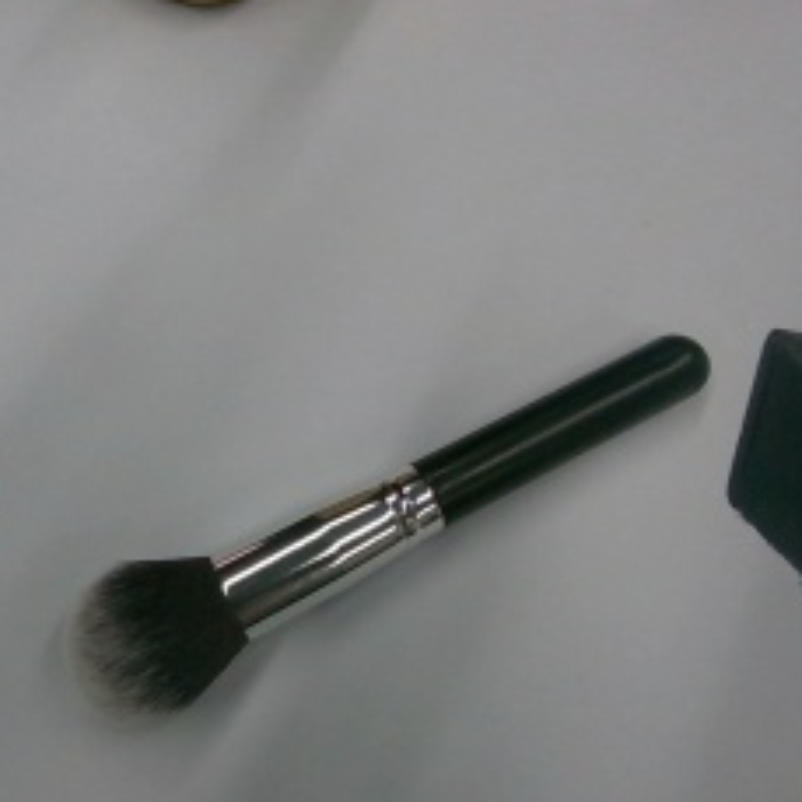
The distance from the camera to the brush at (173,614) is 6 in.
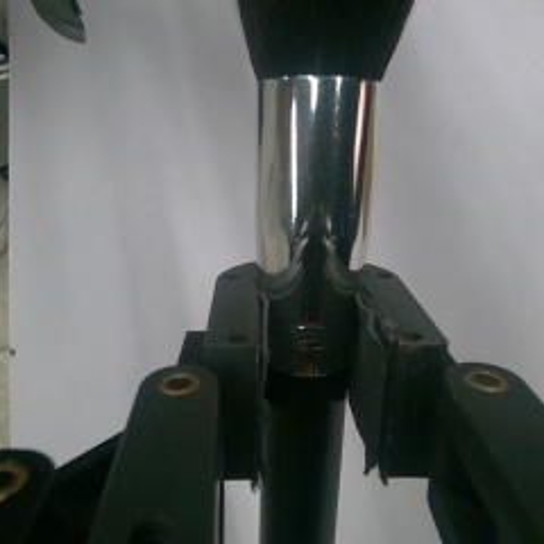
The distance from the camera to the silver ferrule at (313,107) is 3 in.
